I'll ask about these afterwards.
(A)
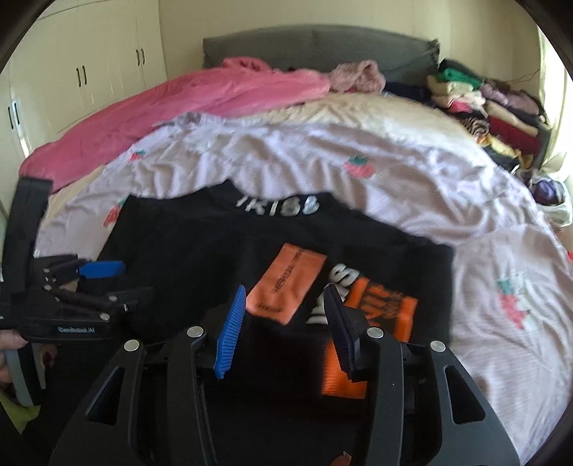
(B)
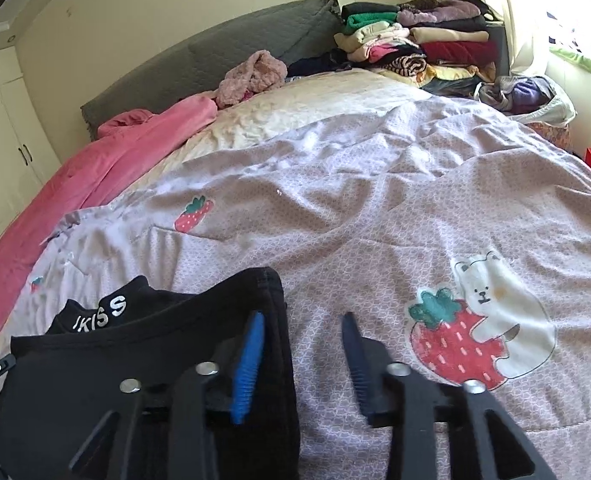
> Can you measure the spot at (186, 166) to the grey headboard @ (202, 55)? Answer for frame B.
1.566 meters
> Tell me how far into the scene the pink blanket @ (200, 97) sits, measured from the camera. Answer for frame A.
Approximately 0.646 meters.
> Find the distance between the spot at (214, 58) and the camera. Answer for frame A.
1.521 meters.
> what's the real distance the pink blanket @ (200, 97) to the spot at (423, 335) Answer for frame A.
Looks like 0.877 meters.
